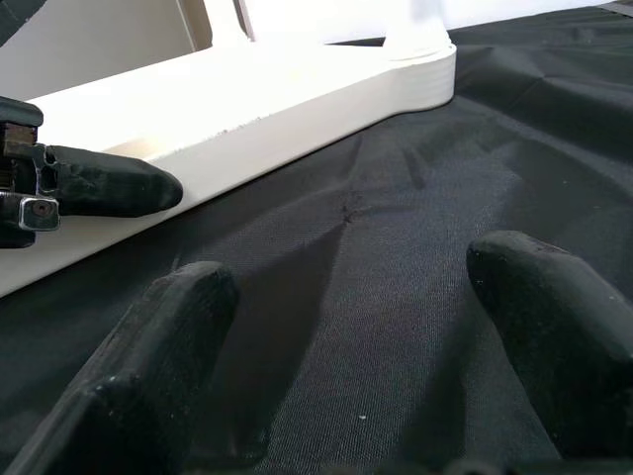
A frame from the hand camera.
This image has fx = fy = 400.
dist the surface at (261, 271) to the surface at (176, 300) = 0.09 m
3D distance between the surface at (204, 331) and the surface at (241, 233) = 0.11 m
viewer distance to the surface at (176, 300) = 0.07 m
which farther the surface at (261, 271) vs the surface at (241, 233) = the surface at (241, 233)
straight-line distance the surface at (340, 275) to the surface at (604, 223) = 0.10 m
